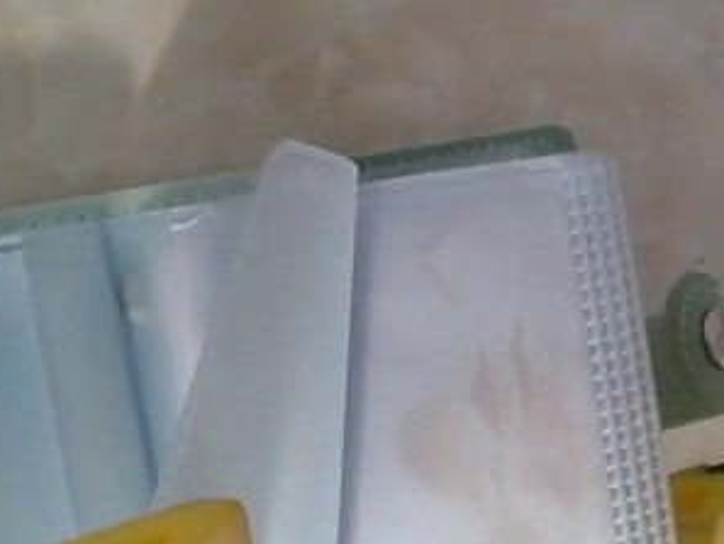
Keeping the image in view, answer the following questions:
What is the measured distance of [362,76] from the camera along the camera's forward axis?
15.7 centimetres

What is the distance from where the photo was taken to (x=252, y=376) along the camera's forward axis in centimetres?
10.0

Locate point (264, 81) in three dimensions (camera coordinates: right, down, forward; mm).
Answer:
(-15, -30, 149)

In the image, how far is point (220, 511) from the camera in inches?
3.57

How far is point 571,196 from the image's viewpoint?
10.5 cm

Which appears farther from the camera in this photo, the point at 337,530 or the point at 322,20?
the point at 322,20

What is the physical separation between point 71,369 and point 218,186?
3.2 centimetres

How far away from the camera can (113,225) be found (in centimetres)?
13.4

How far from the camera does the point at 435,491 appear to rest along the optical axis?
0.108m

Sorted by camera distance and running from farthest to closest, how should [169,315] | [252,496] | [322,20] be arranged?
[322,20], [169,315], [252,496]

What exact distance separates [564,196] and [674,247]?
0.308ft

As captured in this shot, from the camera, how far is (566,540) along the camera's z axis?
0.357 feet

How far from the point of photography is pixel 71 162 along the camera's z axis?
137 mm

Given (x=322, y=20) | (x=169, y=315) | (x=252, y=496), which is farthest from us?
(x=322, y=20)

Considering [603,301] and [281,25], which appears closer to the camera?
[603,301]

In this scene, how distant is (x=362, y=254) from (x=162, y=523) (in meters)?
0.033

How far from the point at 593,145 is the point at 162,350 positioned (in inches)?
3.62

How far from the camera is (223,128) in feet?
0.481

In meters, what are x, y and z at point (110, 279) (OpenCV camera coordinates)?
(-0.033, 0.001, 0.132)

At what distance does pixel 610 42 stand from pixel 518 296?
96 mm

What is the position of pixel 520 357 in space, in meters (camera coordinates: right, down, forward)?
(0.018, 0.009, 0.106)

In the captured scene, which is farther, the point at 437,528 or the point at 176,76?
the point at 176,76
